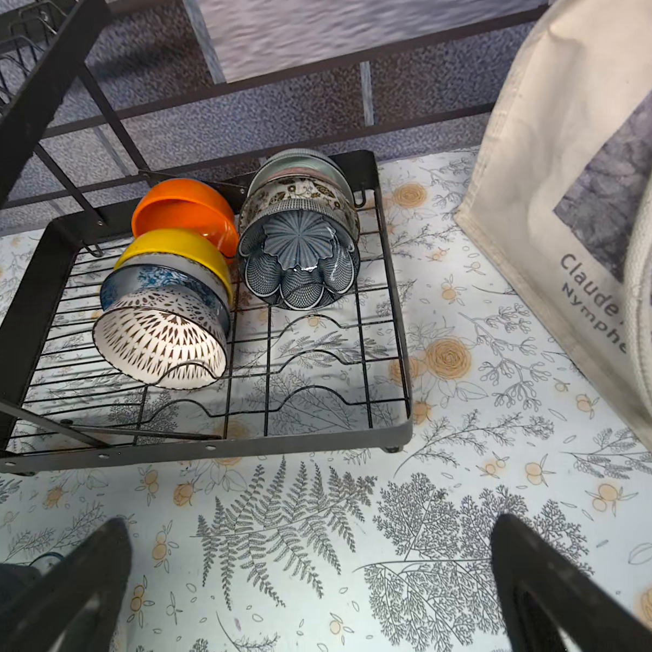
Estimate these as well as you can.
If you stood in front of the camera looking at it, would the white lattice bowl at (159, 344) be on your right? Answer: Yes.
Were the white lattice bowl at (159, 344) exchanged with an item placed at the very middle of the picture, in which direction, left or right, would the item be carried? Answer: Left.
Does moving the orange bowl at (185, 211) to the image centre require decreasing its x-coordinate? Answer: No.
